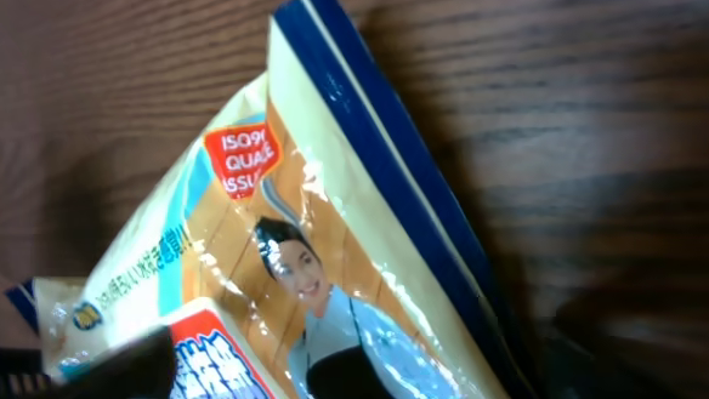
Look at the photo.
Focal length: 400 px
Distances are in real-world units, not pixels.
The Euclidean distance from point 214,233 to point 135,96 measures 9.8 cm.
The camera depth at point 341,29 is 8.4 cm.
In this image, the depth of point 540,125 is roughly 8.7 cm.
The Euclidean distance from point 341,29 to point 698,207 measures 7.9 cm.
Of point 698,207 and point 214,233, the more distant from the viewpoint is point 214,233.
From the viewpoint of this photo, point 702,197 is 7.4 cm away.
